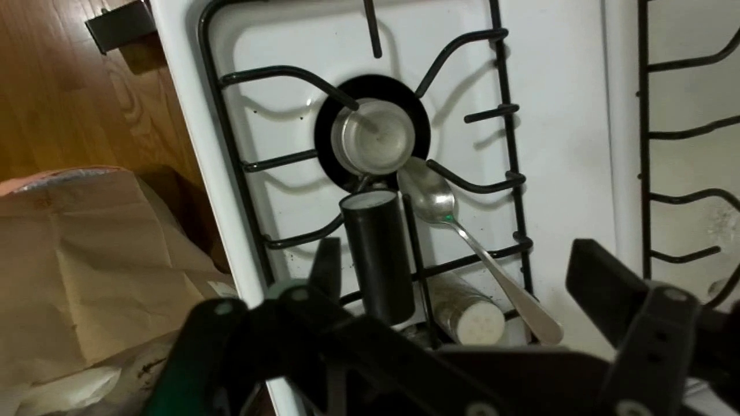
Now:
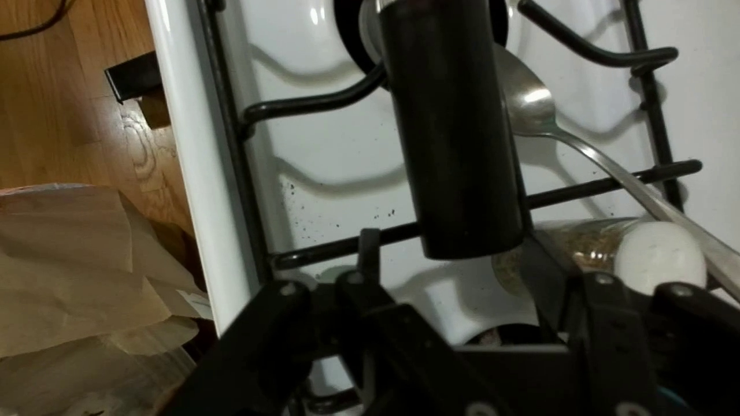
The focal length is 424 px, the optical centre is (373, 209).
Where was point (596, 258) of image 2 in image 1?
[452, 316]
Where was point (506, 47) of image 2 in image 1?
[427, 158]
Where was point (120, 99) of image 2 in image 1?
[103, 51]
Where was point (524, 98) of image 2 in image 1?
[435, 198]
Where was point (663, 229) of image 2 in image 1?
[485, 306]
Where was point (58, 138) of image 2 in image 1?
[45, 85]
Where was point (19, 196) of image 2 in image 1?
[58, 187]
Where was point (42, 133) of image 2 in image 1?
[28, 79]
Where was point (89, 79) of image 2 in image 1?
[66, 23]
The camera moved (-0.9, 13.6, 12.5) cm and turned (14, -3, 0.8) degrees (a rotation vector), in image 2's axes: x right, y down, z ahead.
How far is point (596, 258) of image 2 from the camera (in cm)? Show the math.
Match in image 1: (452, 316)
Lens distortion: small
Without the rotation = (452, 316) rotated by (-14, 3, -0.8) degrees = (487, 437)
Parallax in y = 437 - 258 = 179 px
Pixels from centre = 437 - 209 = 228 px
Depth = (focal length * move down - pixels from centre * move ahead) / parallax = (424 * 13.6 - 228 * 12.5) / 179 = (5766.4 - 2850) / 179 = 2916.4 / 179 = 16.3 cm
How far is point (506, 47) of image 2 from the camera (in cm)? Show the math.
Match in image 1: (427, 158)
Lens distortion: small
Without the rotation = (427, 158) rotated by (-14, 3, -0.8) degrees = (450, 261)
Parallax in y = 261 - 47 = 214 px
Pixels from centre = 261 - 209 = 52 px
Depth = (focal length * move down - pixels from centre * move ahead) / parallax = (424 * 13.6 - 52 * 12.5) / 214 = (5766.4 - 650) / 214 = 5116.4 / 214 = 23.9 cm
